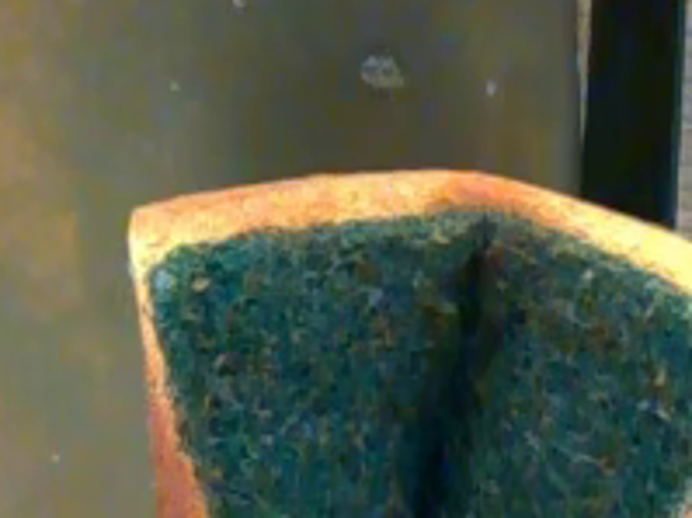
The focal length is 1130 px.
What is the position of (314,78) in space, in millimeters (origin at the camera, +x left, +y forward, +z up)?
(5, 209, 33)

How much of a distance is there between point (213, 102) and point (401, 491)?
135 mm

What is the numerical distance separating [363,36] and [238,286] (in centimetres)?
13.5

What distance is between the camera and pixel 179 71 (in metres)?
0.21

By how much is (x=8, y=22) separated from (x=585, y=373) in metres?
0.16

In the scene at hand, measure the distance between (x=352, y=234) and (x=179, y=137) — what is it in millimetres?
131

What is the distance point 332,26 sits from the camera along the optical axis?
8.23 inches

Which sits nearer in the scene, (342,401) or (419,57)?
(342,401)

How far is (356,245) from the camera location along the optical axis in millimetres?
83

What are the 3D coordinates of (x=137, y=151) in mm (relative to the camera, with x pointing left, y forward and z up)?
(38, 209, 19)

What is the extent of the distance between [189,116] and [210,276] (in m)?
0.13

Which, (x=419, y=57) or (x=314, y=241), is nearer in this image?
(x=314, y=241)

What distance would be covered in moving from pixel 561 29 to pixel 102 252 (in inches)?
3.68

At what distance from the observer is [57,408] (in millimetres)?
208

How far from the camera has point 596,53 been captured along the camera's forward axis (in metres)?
0.20

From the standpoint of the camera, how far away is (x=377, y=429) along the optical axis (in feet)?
0.28

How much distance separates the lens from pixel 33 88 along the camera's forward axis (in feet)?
0.68

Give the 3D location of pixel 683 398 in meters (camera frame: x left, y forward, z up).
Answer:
(-0.025, 0.082, -0.010)

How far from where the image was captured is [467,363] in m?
0.09

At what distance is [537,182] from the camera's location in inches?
8.23
